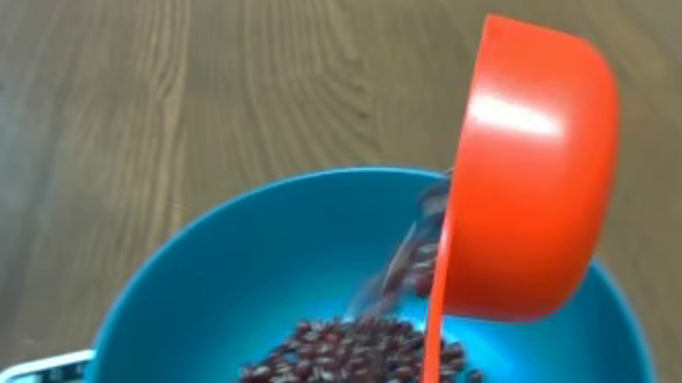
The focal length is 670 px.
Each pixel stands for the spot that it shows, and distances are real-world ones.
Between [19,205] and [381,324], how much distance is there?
0.228 m

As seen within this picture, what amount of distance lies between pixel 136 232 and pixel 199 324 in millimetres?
141

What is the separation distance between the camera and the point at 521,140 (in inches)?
4.36

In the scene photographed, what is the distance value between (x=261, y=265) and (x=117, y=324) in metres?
0.065

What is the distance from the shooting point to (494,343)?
0.262 metres

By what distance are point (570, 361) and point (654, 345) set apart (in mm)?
118

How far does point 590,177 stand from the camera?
11.0cm

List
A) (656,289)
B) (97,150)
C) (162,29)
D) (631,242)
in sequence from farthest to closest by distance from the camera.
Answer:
(162,29), (97,150), (631,242), (656,289)

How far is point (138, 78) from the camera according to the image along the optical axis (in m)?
0.480

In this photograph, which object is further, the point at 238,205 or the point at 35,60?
the point at 35,60

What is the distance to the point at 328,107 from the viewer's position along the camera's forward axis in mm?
460

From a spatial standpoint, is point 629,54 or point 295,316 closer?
point 295,316

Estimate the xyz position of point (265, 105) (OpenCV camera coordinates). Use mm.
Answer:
(-48, -56, 461)

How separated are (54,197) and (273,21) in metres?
0.223

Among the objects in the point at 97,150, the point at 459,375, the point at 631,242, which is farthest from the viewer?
the point at 97,150

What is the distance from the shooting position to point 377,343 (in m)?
0.268

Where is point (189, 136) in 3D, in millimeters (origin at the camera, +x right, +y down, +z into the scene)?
(-92, -33, 436)

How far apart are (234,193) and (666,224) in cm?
26.0

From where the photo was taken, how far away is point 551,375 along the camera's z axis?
0.239 meters

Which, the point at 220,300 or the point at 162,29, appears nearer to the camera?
the point at 220,300

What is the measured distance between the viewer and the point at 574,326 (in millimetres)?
230

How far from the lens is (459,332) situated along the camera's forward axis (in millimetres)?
271

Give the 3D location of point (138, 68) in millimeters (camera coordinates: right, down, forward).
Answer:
(-136, -83, 488)
